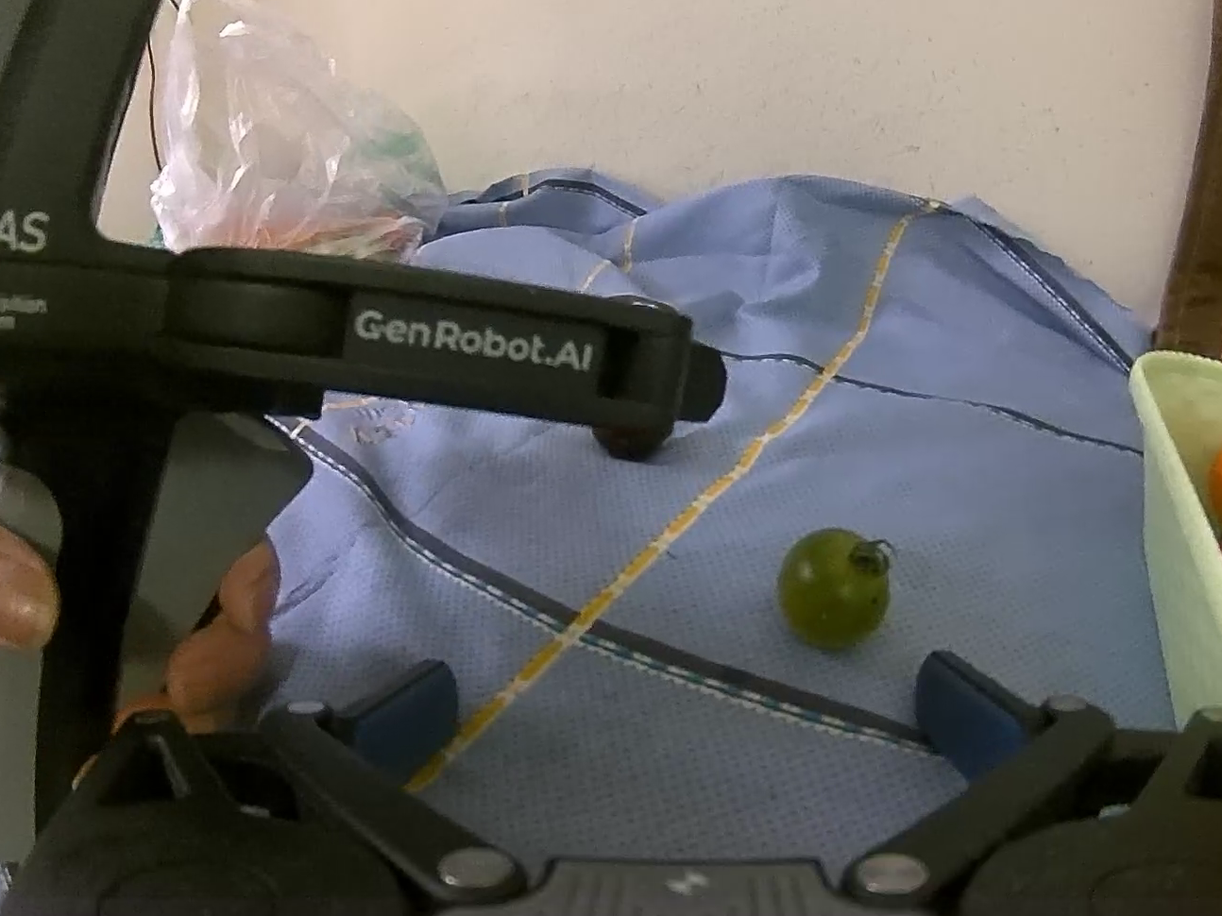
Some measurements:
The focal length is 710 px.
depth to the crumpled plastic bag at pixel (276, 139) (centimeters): 36.5
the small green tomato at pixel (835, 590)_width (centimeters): 2.7
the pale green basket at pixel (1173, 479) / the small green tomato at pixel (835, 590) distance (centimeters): 8.2
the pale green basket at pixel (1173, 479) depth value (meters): 0.128
